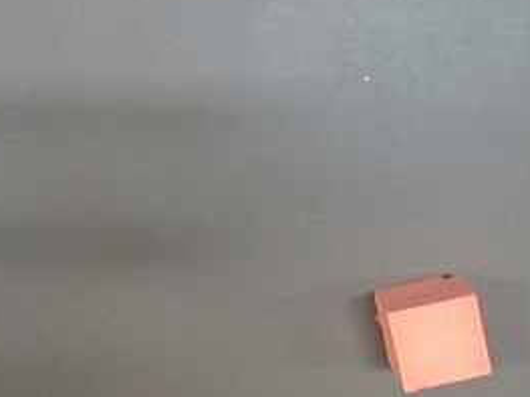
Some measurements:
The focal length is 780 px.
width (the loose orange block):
6.8 centimetres
